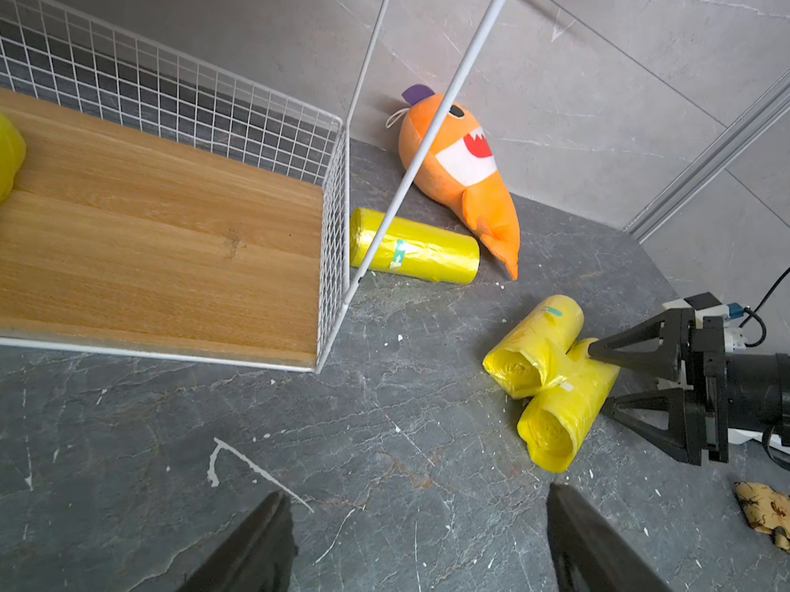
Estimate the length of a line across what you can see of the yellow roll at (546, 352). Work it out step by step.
Actual size ≈ 5.8 cm
Opposite edges: (519, 324), (566, 374)
Apparent size = √((566 − 519)² + (374 − 324)²) = 69 px
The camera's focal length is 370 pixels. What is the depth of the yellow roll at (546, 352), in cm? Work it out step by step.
Distance from the camera = focal length × actual size ÷ apparent size = 370 × 5.8 ÷ 69 = 31.1 cm
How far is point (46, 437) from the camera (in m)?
0.180
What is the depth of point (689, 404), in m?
0.298
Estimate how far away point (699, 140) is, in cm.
68.2
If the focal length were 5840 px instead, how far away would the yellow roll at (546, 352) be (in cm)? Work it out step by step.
Distance from the camera = focal length × actual size ÷ apparent size = 5840 × 5.8 ÷ 69 = 490.9 cm
